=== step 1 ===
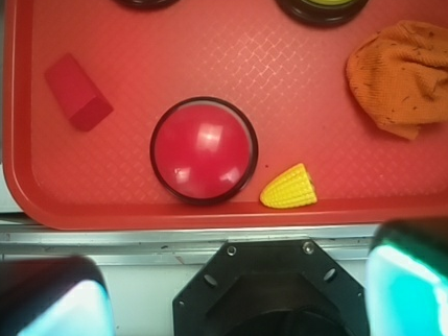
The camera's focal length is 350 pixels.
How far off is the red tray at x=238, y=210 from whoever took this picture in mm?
280 mm
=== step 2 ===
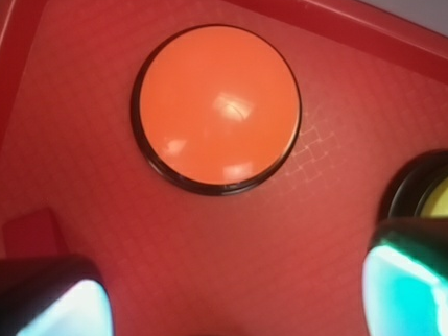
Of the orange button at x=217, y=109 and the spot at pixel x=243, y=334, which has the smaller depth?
The orange button at x=217, y=109
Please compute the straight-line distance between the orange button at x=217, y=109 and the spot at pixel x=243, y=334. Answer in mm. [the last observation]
129 mm
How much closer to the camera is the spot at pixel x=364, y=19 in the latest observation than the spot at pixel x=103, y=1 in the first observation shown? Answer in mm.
117 mm
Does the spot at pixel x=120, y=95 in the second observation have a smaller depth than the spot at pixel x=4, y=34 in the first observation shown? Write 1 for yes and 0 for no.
1
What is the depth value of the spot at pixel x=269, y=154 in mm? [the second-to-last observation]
286 mm
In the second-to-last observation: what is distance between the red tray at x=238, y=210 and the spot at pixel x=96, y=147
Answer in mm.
130 mm
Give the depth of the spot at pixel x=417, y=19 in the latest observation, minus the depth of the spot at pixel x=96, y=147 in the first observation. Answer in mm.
-106 mm
